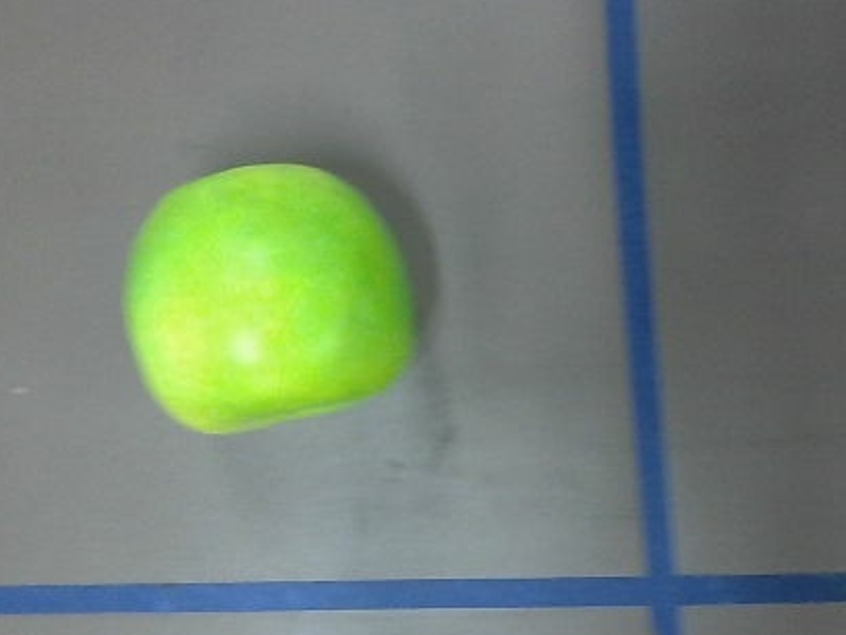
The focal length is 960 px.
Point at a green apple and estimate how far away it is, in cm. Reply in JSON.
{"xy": [270, 308], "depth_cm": 25.2}
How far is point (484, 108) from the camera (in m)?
0.321
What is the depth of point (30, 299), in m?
0.328
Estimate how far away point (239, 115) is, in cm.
32.4
